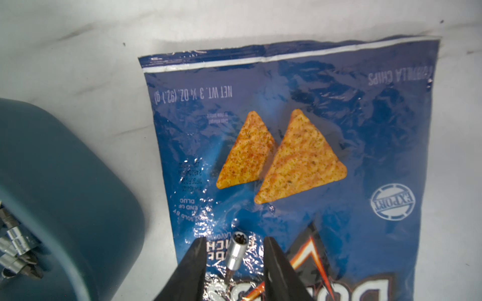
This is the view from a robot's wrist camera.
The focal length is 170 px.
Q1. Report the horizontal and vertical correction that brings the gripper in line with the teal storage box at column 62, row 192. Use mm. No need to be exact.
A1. left 88; up 32

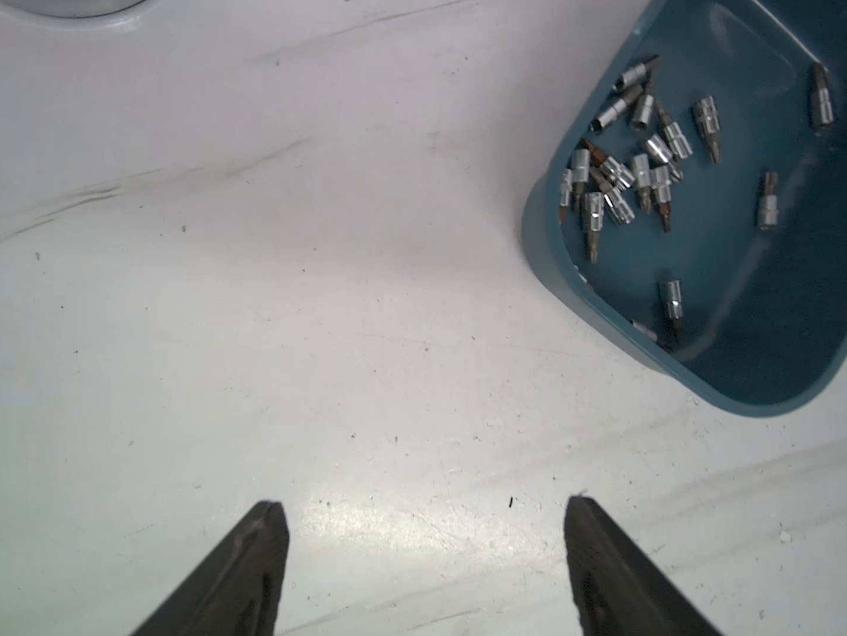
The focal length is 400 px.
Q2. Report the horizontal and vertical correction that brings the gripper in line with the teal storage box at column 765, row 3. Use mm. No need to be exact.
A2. right 228; up 125

